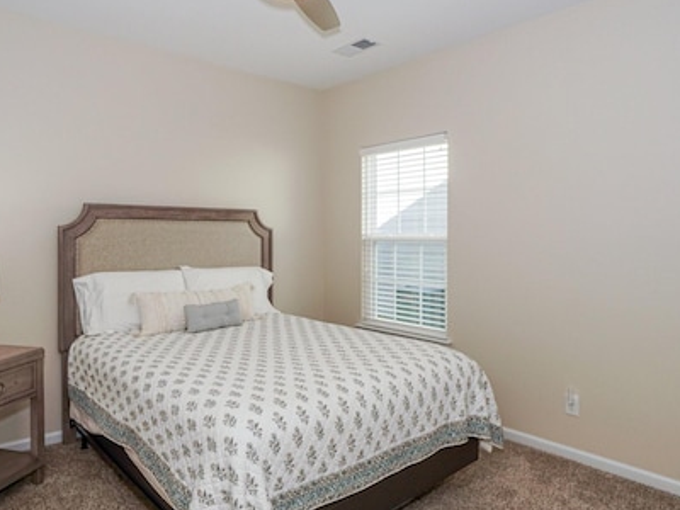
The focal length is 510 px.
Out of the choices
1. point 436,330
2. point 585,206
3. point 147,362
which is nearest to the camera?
point 147,362

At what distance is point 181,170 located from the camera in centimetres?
376

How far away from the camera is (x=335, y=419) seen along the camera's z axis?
195 centimetres

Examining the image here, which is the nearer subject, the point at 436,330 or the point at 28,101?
the point at 28,101

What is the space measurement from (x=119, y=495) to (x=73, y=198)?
1.84 metres

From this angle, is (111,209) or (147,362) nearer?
(147,362)

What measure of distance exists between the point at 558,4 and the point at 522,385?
7.39 ft

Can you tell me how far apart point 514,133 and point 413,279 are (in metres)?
1.29

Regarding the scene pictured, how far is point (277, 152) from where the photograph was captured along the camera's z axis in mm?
4342

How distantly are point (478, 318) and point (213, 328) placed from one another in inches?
68.8

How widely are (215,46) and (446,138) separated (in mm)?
1730

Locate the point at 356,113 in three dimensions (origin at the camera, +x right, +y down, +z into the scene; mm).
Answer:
(133, -1190, 4298)

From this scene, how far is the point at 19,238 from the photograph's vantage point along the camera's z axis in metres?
3.06

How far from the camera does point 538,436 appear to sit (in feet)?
10.3

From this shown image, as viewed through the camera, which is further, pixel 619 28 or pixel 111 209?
pixel 111 209

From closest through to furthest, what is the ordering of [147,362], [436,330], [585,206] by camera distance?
[147,362]
[585,206]
[436,330]

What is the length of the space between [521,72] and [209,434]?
8.98 feet

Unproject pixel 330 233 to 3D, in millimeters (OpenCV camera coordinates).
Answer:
(-86, -188, 4580)

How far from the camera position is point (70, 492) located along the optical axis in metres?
2.56

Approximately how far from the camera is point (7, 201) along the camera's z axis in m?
3.01

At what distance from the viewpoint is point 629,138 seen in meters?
2.71

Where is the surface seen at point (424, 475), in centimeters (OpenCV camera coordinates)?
(39, 102, 236)

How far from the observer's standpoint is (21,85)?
9.97 ft
